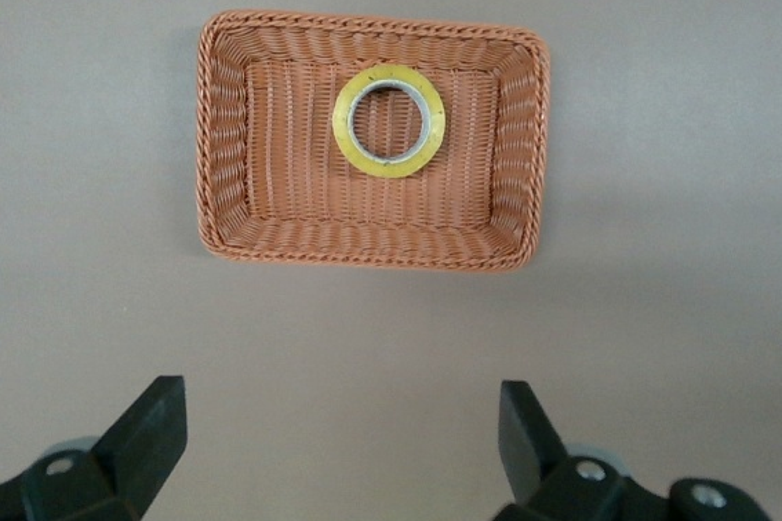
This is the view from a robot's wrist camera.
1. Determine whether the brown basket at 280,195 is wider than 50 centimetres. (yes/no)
No
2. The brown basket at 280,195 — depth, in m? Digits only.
0.597
